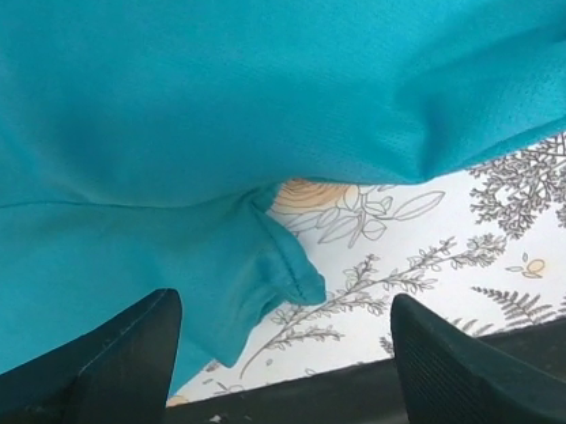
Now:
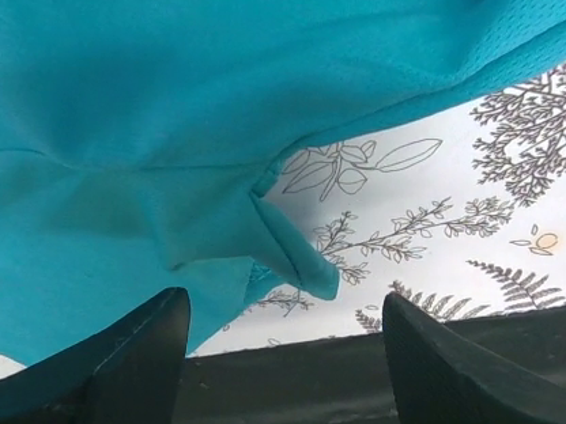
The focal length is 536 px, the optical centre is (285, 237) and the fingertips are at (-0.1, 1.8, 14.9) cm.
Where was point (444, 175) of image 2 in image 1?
[448, 220]
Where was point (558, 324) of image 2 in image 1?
[552, 336]
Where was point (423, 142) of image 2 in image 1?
[430, 194]
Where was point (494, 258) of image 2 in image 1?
[494, 284]
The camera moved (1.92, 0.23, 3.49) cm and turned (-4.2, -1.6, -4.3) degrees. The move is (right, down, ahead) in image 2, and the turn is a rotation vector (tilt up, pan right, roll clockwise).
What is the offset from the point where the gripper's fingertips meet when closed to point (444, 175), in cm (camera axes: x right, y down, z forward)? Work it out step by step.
Same point in image 1: (448, 220)
Lens distortion: small
With the camera's turn undone = (448, 220) rotated by (4.2, 1.6, 4.3) degrees = (468, 193)
Parallax in x = 468 - 444 = 24 px
Pixels from centre = 468 - 285 = 183 px
Depth = (focal length * move right - pixels from centre * move ahead) / parallax = (536 * 1.92 - 183 * 3.49) / 24 = (1029.12 - 638.67) / 24 = 390.45 / 24 = 16.3 cm
Right of the camera = (x - centre x) * depth / focal length = (444 - 285) * 16.3 / 536 = 4.8 cm
Down from the camera = (y - centre y) * depth / focal length = (175 - 237) * 16.3 / 536 = -1.9 cm
From the fingertips = (right, down, depth) - fingertips = (4.8, -1.9, 16.3) - (-0.1, 1.8, 14.9) = (4.9, -3.7, 1.4) cm
Would the fingertips close on that exact spot? no
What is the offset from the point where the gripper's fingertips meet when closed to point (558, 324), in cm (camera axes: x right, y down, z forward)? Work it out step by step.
Same point in image 1: (552, 336)
Lens distortion: small
With the camera's turn undone = (552, 336) rotated by (4.2, 1.6, 4.3) degrees = (561, 317)
Parallax in y = 317 - 324 = -7 px, too small to triangulate
Estimated depth ~ 22.2 cm
Right of the camera = (x - centre x) * depth / focal length = (558 - 285) * 22.2 / 536 = 11.3 cm
Down from the camera = (y - centre y) * depth / focal length = (324 - 237) * 22.2 / 536 = 3.6 cm
From the fingertips = (right, down, depth) - fingertips = (11.3, 3.6, 22.2) - (-0.1, 1.8, 14.9) = (11.4, 1.8, 7.3) cm
Would the fingertips close on that exact spot? no
